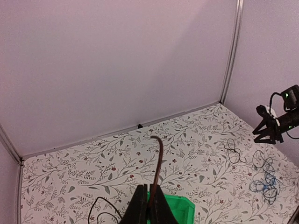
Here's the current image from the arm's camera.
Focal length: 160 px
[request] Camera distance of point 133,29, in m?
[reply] 0.521
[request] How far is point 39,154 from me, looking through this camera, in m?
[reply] 0.572
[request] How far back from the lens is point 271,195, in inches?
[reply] 16.1
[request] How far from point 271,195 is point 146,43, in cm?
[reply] 75.4
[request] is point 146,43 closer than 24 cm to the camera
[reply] Nope
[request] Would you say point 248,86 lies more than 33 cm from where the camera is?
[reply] Yep
